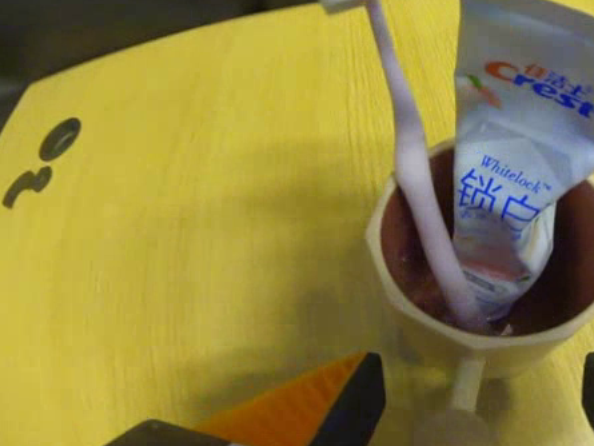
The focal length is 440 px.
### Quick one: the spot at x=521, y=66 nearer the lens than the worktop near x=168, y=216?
Yes

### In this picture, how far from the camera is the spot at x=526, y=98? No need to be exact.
Around 9 centimetres

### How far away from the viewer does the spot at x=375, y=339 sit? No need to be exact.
Around 19 centimetres

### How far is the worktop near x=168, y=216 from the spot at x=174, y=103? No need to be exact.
Around 12 centimetres

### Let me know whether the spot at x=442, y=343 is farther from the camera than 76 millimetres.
Yes

